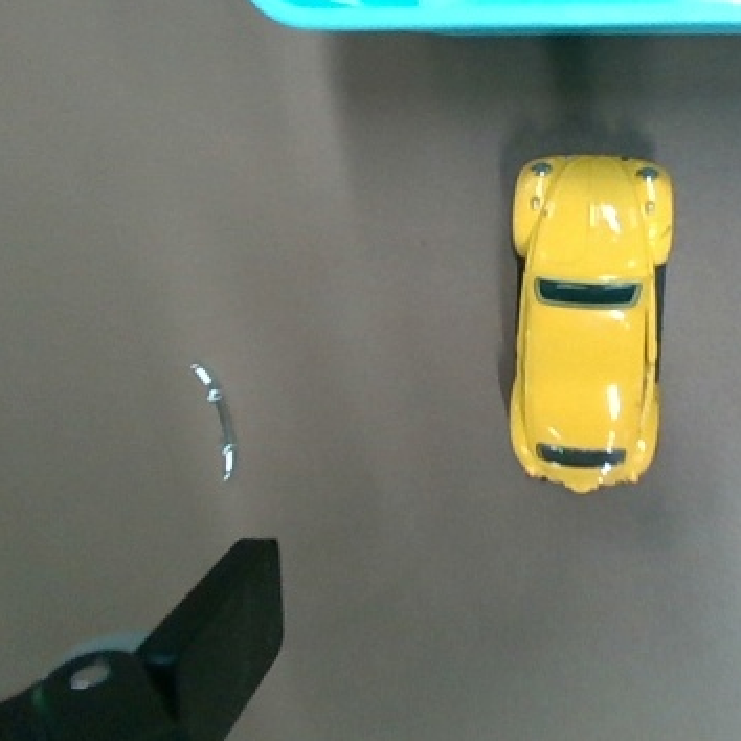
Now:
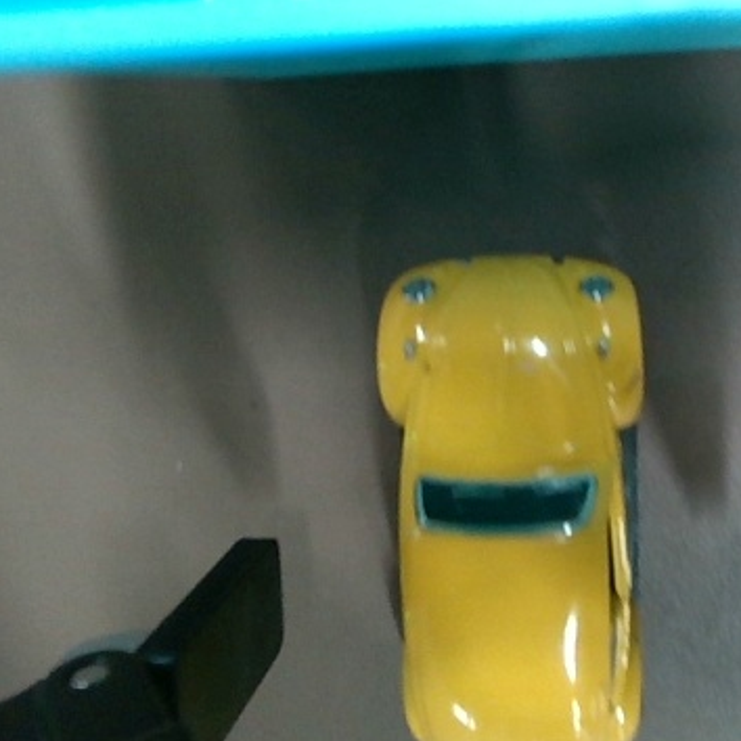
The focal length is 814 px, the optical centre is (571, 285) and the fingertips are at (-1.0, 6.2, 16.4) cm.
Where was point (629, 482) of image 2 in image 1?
[659, 293]
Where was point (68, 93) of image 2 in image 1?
[327, 37]
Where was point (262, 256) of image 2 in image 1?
[438, 145]
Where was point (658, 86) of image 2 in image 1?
[716, 56]
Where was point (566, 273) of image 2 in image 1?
[629, 165]
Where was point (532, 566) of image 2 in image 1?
[599, 329]
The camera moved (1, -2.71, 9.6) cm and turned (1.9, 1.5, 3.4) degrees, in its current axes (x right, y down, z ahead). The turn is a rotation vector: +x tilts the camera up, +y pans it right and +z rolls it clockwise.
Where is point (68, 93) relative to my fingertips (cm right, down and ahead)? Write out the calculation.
Match in image 1: (327, 37)
Lens distortion: small
With the camera's turn undone = (327, 37) rotated by (-1.9, -1.5, -3.4) degrees = (292, 80)
Parallax in x = 292 - 68 = 224 px
Pixels from centre = 292 - 571 = -279 px
Depth = (focal length * move right - pixels from centre * move ahead) / parallax = (814 * 1 - (-279) * 9.6) / 224 = (814 - (-2678.4)) / 224 = 3492.4 / 224 = 15.6 cm
Right of the camera ~ -9.8 cm
Down from the camera ~ -3.7 cm
From the fingertips = (right, down, depth) - fingertips = (-9.8, -3.7, 15.6) - (-1.0, 6.2, 16.4) = (-8.8, -9.9, -0.8) cm
Between the fingers? no
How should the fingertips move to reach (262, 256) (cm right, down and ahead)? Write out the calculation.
Match in image 1: (438, 145)
Lens distortion: small
With the camera's turn undone = (438, 145) rotated by (-1.9, -1.5, -3.4) degrees = (409, 181)
Parallax in x = 409 - 262 = 147 px
Pixels from centre = 409 - 571 = -162 px
Depth = (focal length * move right - pixels from centre * move ahead) / parallax = (814 * 1 - (-162) * 9.6) / 147 = (814 - (-1555.2)) / 147 = 2369.2 / 147 = 16.1 cm
Right of the camera = (x - centre x) * depth / focal length = (262 - 571) * 16.1 / 814 = -6.1 cm
Down from the camera = (y - centre y) * depth / focal length = (256 - 285) * 16.1 / 814 = -0.6 cm
From the fingertips = (right, down, depth) - fingertips = (-6.1, -0.6, 16.1) - (-1.0, 6.2, 16.4) = (-5.1, -6.8, -0.3) cm
Between the fingers? no
